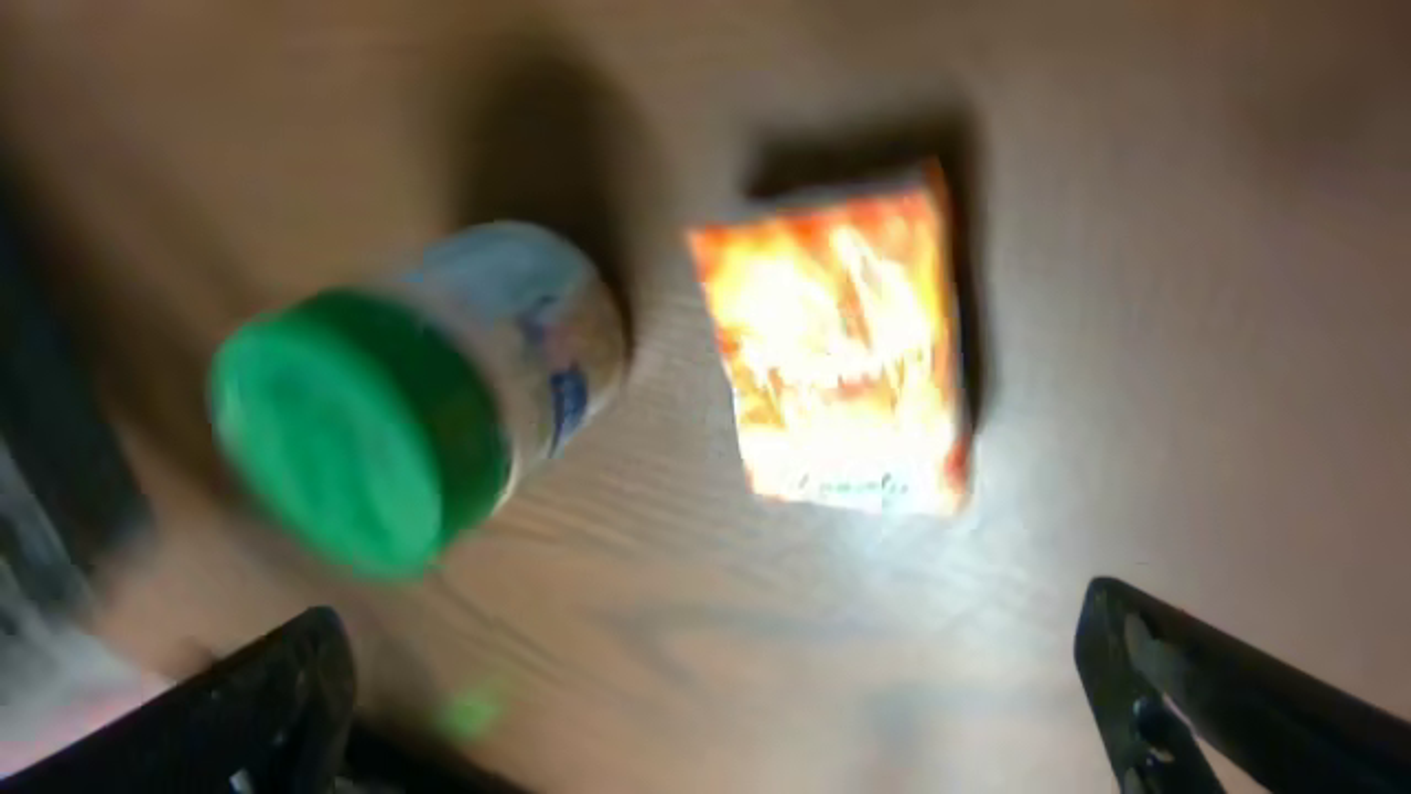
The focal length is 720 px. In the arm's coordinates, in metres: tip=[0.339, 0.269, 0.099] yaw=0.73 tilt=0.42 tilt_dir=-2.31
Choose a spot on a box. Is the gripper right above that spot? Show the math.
Box: pixel (849, 351)
Spot straight below the gripper: (846, 405)
Offset right in the picture ~ 0.000 m
Offset up in the picture ~ 0.013 m
Picture right, in the arm's axes = (cos(yaw), sin(yaw)) = (cos(0.73), sin(0.73)) = (0.745, 0.667)
Picture up, in the arm's axes = (-sin(yaw), cos(yaw)) = (-0.667, 0.745)
Move = offset right * picture right + offset up * picture up = 0.000 * (0.745, 0.667) + 0.013 * (-0.667, 0.745) = (-0.009, 0.010) m
Goal = tip + move = (0.339, 0.269) + (-0.009, 0.010) = (0.330, 0.279) m
Length of the move = sqrt((-0.009)**2 + 0.010**2) = 0.013 m
Lined up (within 0.02 m)? 0.013 < 0.02, so yes
